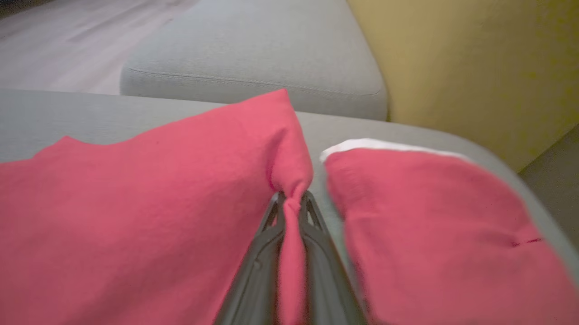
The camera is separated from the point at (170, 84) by 40.9 centimetres.
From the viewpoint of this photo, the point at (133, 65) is 41.1 centimetres away.
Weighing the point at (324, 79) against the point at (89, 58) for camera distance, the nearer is the point at (324, 79).
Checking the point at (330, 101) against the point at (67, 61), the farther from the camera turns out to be the point at (67, 61).
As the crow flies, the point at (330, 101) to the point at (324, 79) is 4.0 centimetres.
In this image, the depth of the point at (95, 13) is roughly 173.5 centimetres.
